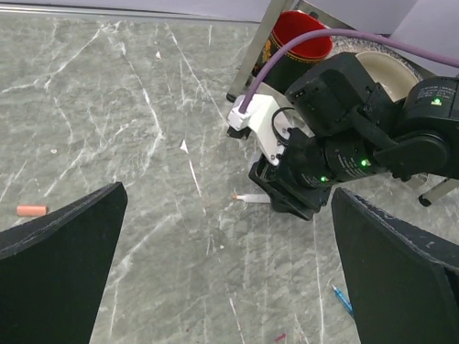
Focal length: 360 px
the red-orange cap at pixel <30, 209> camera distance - 42 centimetres
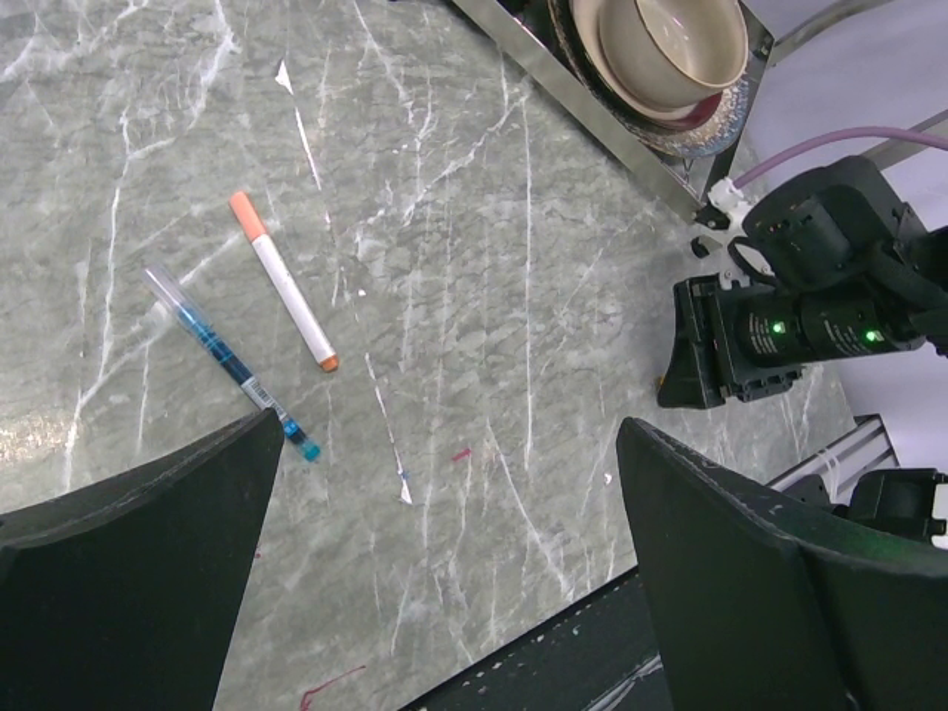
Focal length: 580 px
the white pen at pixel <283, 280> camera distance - 36 centimetres
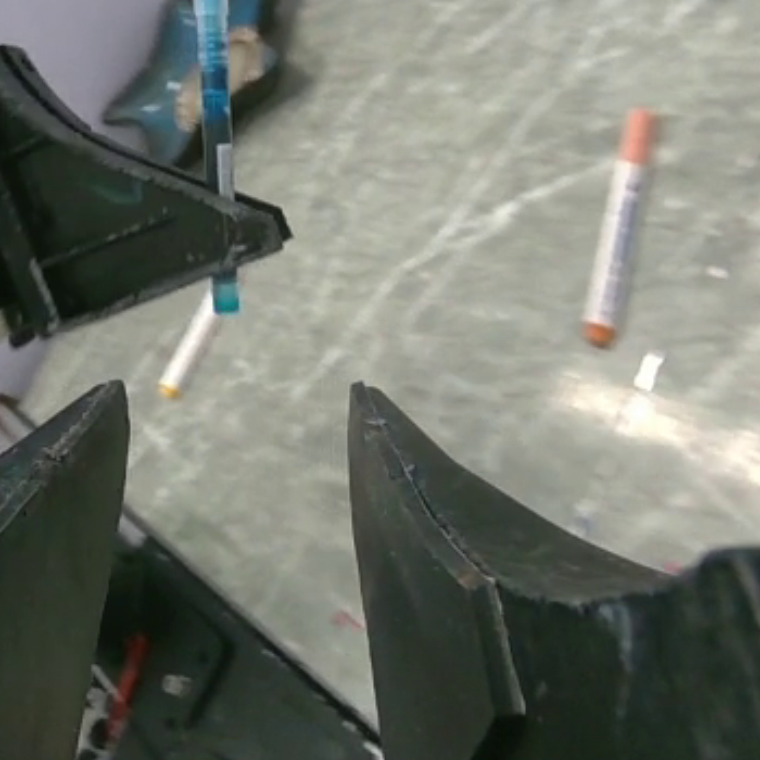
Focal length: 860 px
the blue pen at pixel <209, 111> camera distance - 28 centimetres
